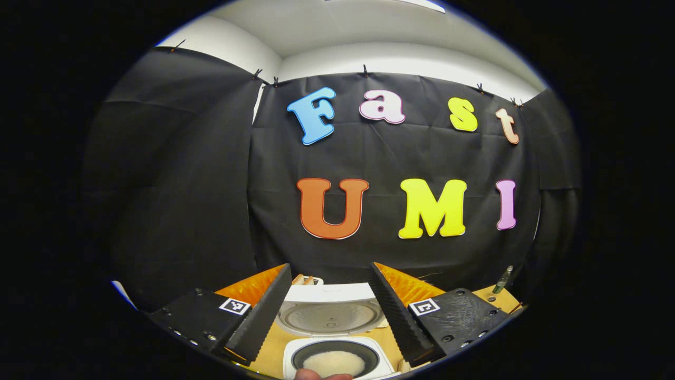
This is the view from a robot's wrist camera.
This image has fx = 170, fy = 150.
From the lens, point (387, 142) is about 68.4 cm away.
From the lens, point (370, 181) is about 69.1 cm away.
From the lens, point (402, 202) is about 66.3 cm away.
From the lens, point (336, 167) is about 71.9 cm away.
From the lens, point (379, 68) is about 70.5 cm away.
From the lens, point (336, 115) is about 73.1 cm away.
